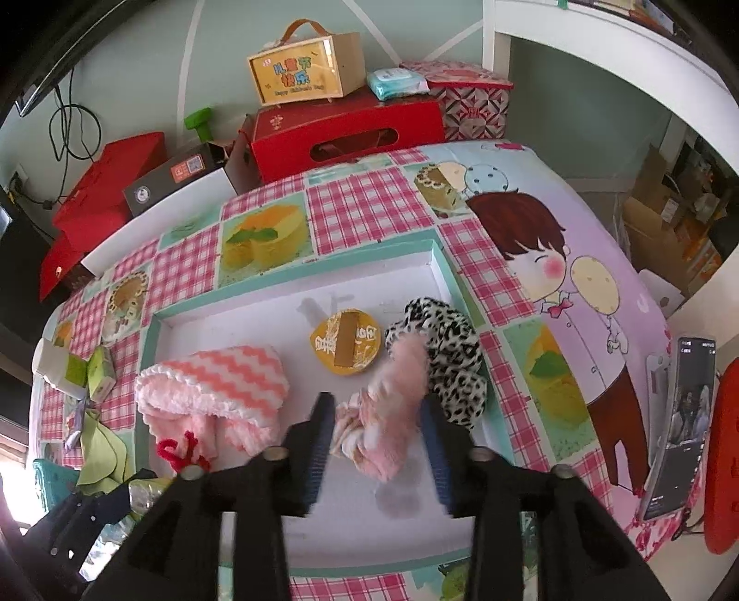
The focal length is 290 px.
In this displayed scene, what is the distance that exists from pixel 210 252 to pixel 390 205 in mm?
225

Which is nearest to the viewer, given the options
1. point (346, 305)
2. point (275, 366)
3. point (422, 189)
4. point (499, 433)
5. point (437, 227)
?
point (499, 433)

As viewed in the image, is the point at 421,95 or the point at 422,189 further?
the point at 421,95

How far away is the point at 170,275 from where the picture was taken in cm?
29.7

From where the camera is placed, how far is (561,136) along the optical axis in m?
0.668

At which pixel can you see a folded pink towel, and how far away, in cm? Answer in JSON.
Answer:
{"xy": [217, 379], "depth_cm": 16.8}

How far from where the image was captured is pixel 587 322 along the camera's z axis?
0.196 metres

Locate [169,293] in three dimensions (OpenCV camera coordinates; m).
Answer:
(-0.254, -0.040, 0.282)

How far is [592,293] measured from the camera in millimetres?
207

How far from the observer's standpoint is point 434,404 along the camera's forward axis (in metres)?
0.106

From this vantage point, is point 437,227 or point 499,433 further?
point 437,227

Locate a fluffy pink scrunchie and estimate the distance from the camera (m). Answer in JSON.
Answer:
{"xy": [388, 416], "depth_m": 0.138}

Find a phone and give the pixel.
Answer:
[679,426]

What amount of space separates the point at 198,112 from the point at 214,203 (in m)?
0.311

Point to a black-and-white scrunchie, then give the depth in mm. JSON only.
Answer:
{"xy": [444, 352], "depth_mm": 172}

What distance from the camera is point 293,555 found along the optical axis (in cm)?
15.0

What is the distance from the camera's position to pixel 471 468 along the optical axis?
72 millimetres

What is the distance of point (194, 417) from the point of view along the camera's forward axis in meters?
0.188

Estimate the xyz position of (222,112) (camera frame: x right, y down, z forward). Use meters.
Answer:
(-0.364, -0.511, 0.461)

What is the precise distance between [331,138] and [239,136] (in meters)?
0.205

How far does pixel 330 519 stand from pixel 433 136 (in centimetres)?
55.2
